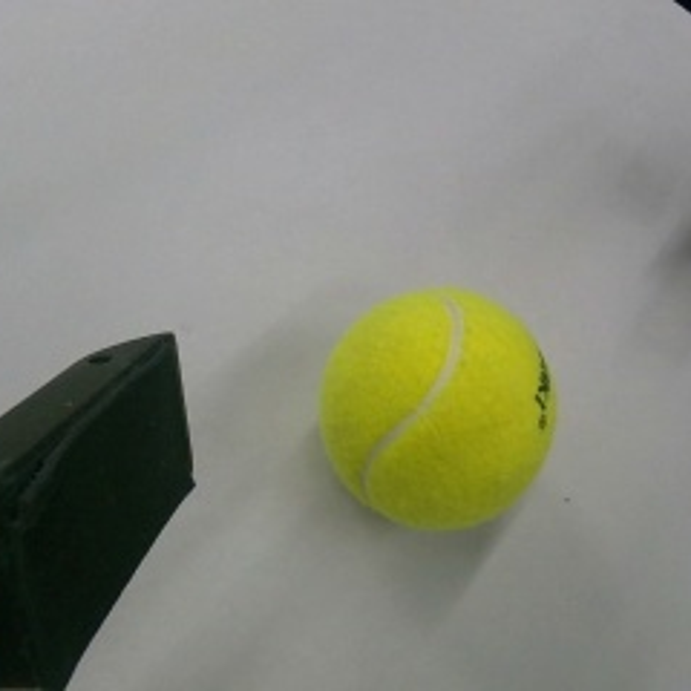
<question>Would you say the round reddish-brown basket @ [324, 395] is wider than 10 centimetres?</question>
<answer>not in view</answer>
